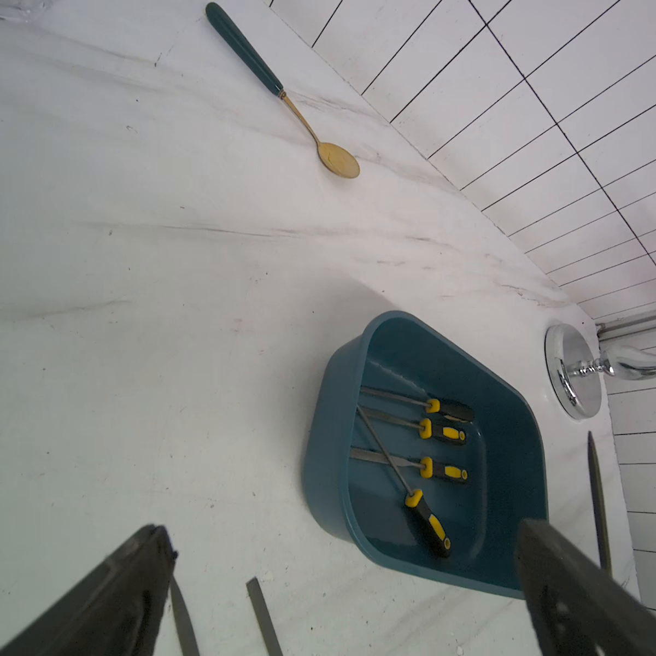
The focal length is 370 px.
Query: Find the left/right offset of the green handle at pixel column 222, row 23 relative to the tips of the gripper.
Result: Left by 98 mm.
Query: Quick one: gripper-relative move to the spoon at pixel column 338, row 160, all three components?
Result: Right by 7 mm, up by 62 mm, forward by 353 mm.
Query: Given the gripper's current pointing direction, how far ahead of the fingertips is the green handle at pixel column 222, row 23?
Result: 346 mm.
